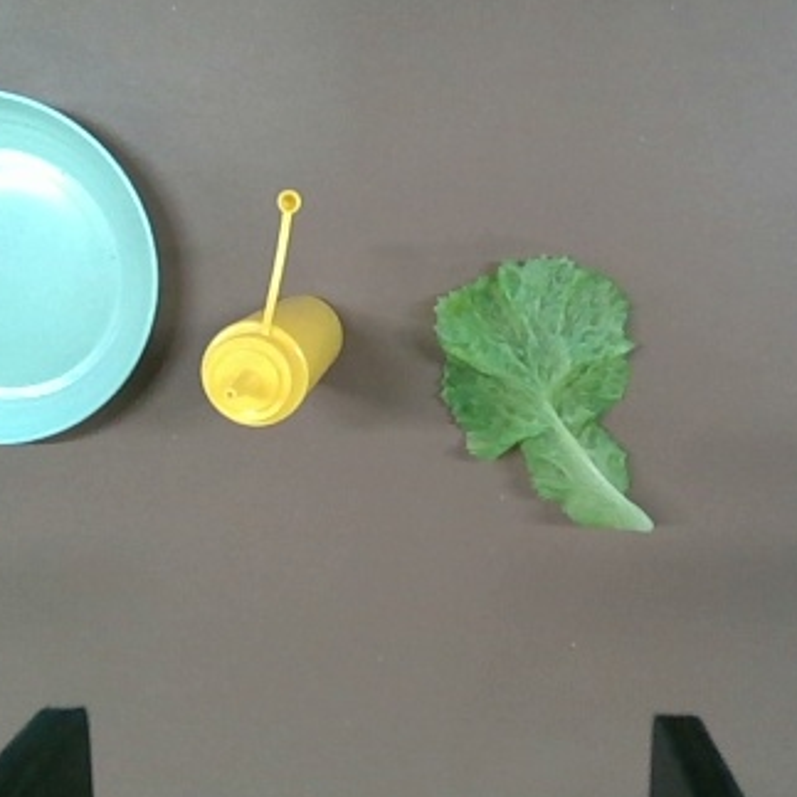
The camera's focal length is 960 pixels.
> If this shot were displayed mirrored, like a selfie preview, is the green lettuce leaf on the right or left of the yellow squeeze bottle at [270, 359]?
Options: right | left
left
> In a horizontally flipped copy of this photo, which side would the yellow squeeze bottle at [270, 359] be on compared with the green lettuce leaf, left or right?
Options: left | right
right
